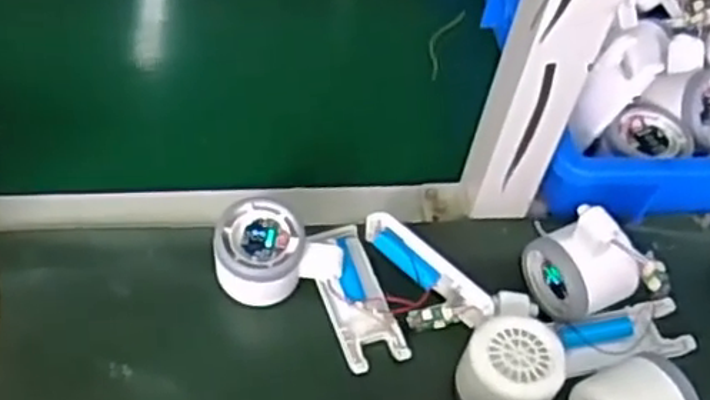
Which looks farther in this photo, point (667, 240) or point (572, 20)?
point (667, 240)

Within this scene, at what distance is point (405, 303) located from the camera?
0.566 meters

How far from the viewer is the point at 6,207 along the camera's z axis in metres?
0.602

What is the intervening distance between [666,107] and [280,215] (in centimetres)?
29.5

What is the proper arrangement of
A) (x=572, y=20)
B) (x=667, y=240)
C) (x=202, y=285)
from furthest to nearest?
(x=667, y=240), (x=202, y=285), (x=572, y=20)

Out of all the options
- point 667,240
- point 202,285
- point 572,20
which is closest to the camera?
point 572,20

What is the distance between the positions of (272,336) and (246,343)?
0.058 feet

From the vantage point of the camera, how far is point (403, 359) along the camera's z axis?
550 mm

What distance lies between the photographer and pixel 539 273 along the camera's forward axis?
582 millimetres

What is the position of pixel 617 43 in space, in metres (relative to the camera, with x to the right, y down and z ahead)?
(0.184, -0.110, 0.628)

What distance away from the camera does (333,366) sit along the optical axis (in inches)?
21.51

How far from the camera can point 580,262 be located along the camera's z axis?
551mm

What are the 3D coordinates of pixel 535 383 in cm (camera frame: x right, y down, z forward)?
(10.4, 10.8, 50.1)

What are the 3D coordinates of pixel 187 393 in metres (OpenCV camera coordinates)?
(-0.107, 0.124, 0.529)

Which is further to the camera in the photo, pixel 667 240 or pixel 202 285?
pixel 667 240

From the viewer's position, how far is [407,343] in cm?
55.4

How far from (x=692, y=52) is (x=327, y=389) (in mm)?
376

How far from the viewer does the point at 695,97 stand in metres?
0.642

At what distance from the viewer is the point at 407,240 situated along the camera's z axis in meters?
0.577

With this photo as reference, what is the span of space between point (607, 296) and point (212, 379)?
0.259m

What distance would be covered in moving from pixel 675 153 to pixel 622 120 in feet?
0.142

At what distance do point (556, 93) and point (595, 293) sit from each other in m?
0.130
